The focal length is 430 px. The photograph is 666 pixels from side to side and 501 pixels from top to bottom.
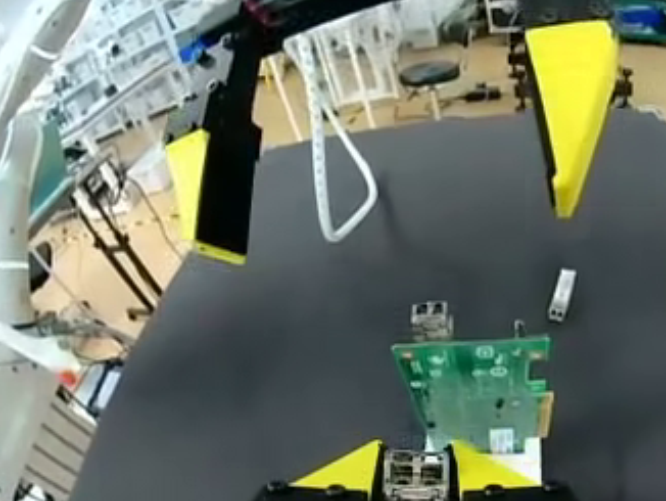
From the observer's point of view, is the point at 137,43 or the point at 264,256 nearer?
the point at 264,256

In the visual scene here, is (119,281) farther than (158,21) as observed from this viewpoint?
No

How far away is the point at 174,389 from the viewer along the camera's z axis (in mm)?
404

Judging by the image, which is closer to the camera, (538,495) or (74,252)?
(538,495)

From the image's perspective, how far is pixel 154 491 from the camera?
0.321 metres

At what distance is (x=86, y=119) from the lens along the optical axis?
262.7 centimetres

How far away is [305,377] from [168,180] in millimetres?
2989

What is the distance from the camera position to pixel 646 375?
24.5cm

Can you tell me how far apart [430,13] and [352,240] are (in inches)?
144.39

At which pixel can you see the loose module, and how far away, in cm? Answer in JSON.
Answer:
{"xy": [562, 295], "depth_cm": 31.8}

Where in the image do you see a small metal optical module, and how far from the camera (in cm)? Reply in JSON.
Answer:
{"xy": [413, 485], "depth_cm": 11.0}

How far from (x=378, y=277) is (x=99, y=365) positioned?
1.096 metres

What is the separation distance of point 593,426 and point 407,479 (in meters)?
0.207

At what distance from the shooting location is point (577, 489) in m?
0.211

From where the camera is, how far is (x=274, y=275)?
1.577 ft

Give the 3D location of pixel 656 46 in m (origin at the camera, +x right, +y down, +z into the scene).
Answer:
(2.454, -1.773, 2.474)

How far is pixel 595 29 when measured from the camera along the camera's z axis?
6.8 centimetres

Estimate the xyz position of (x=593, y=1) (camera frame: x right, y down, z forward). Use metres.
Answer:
(0.051, -0.056, 0.069)

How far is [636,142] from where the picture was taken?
0.449 metres
